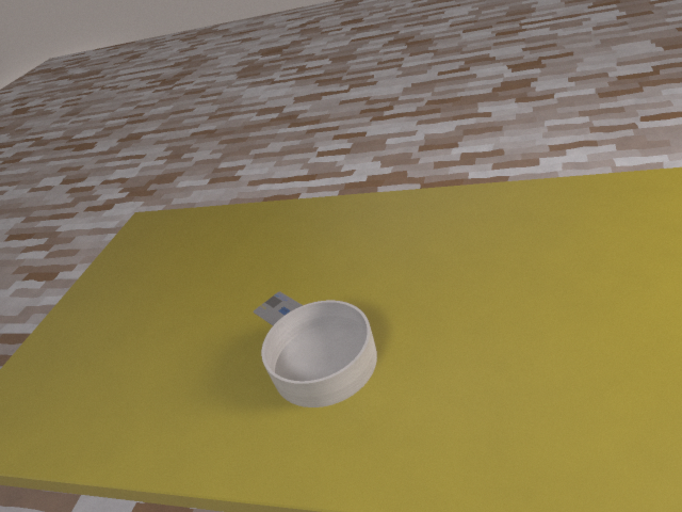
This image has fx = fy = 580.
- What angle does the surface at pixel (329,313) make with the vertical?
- 1°
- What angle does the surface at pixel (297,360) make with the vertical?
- 90°
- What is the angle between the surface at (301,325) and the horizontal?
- 88°
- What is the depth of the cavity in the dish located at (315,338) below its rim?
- 1.6 inches
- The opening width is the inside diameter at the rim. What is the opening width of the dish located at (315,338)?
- 5.3 inches
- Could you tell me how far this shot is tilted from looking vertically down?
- 54°
